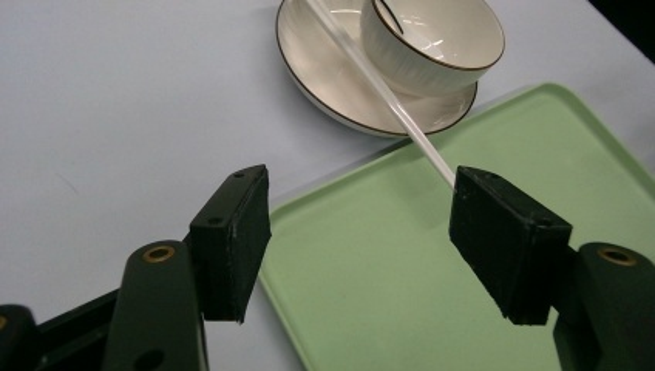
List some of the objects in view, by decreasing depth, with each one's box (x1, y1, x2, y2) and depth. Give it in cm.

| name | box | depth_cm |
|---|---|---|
| white ceramic bowl | [360, 0, 505, 96] | 29.0 |
| white ceramic plate | [277, 0, 477, 136] | 28.6 |
| green tray | [261, 83, 655, 371] | 22.6 |

